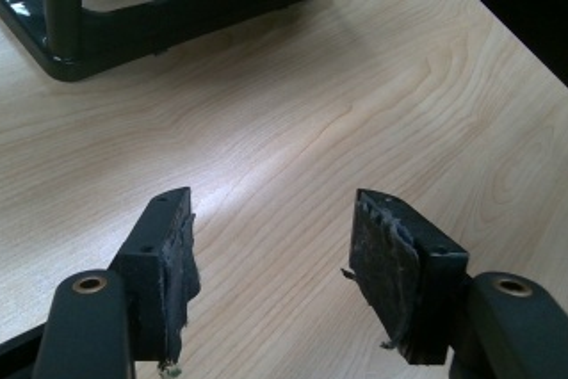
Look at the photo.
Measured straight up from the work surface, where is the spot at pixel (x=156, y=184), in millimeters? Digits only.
0

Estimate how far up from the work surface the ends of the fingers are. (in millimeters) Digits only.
89

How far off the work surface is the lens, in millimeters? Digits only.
179

